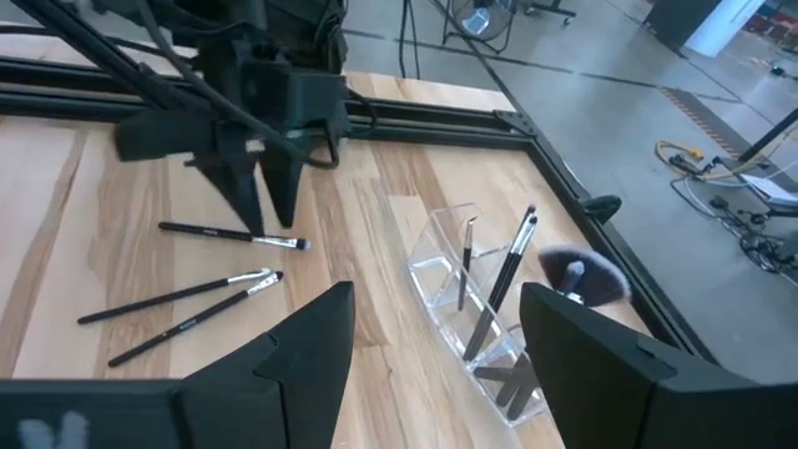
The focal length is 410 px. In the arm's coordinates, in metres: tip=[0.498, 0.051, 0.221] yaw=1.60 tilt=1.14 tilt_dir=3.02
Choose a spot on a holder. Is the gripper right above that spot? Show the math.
Holder: pixel (464, 327)
Going straight down, the gripper lands: below the image
Gap right in the image ≈ 0.127 m
Gap up in the image ≈ 0.133 m
Image right, in the arm's axes = (cos(yaw), sin(yaw)) = (cos(1.60), sin(1.60)) = (-0.029, 1.000)
Image up, in the arm's axes = (-sin(yaw), cos(yaw)) = (-1.000, -0.029)
Move = gap right × image right + gap up × image up = 0.127 × (-0.029, 1.000) + 0.133 × (-1.000, -0.029) = (-0.137, 0.123) m
Target = tip + move = (0.498, 0.051) + (-0.137, 0.123) = (0.361, 0.174) m
Length of the move = √((-0.137)² + 0.123²) = 0.184 m
Lined up (within 0.02 m)? 0.184 ≥ 0.02, so no
